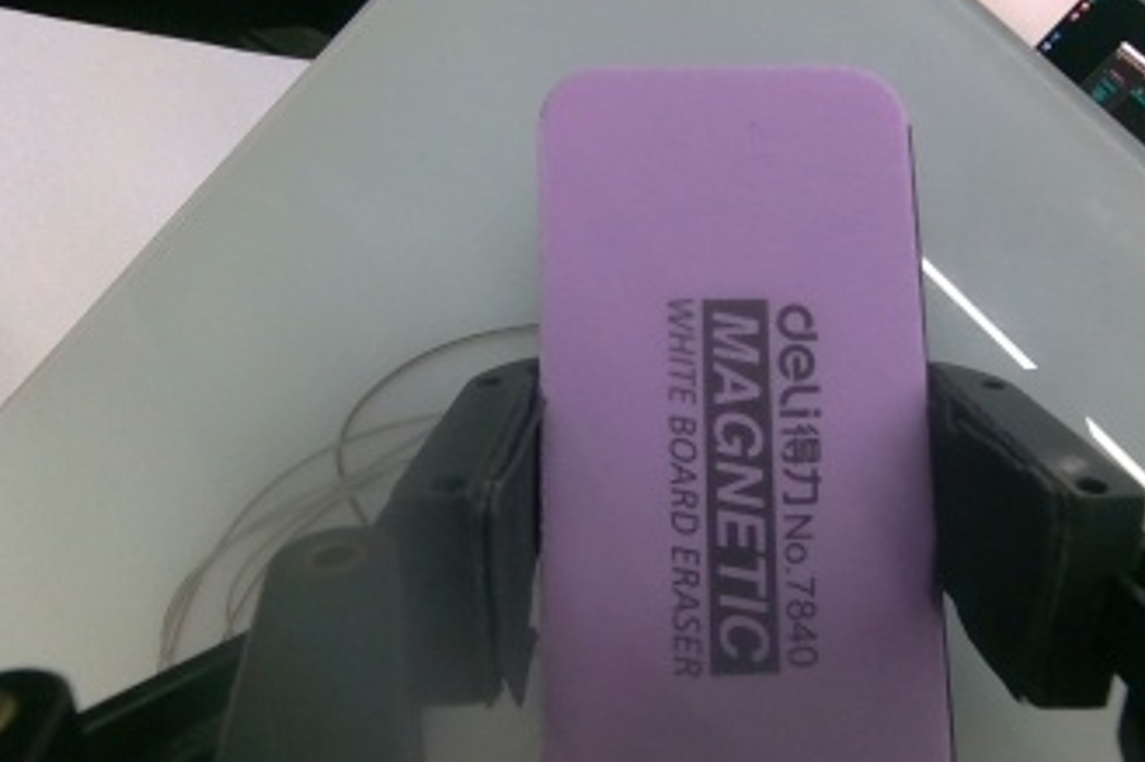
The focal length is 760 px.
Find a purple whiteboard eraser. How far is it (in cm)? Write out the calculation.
Position in the image: (743, 648)
Endpoints: (544, 429), (924, 429)
Span in pixels = 924 − 544 = 380 px
True span ≈ 4.1 cm
Depth = focal length × true span / span in pixels = 760 × 4.1 / 380 = 8.2 cm
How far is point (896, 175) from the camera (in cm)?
8.5
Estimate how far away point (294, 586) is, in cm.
6.0
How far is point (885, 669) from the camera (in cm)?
7.9
